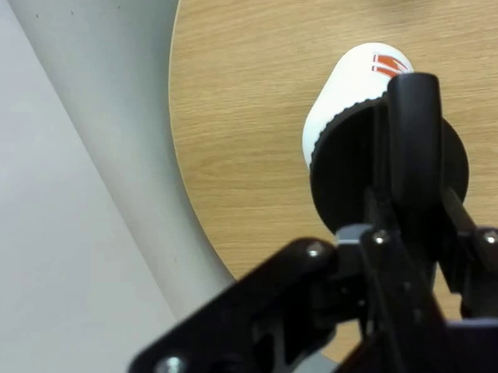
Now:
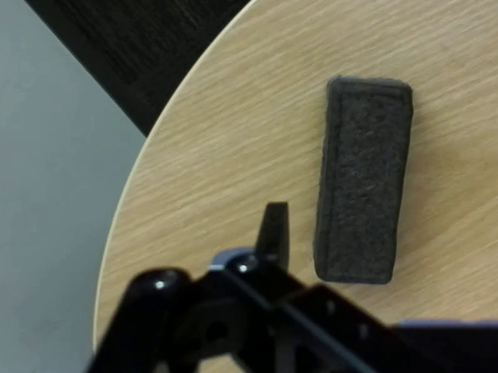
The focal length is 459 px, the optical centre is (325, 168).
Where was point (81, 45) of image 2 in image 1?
out of view
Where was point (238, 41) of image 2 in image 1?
out of view
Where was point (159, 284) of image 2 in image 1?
on the gripper
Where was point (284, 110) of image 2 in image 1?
out of view
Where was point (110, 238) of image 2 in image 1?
out of view
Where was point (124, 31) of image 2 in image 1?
out of view
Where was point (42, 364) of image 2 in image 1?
[124, 8]
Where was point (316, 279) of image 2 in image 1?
out of view
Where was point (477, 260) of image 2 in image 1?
out of view
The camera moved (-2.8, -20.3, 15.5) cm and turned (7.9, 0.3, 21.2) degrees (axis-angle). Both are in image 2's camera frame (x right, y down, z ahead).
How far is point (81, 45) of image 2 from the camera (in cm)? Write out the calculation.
In image 1: out of view, so can't triangulate
Depth ≈ 94.1 cm
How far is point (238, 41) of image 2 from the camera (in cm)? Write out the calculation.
In image 1: out of view, so can't triangulate
Depth ≈ 27.1 cm
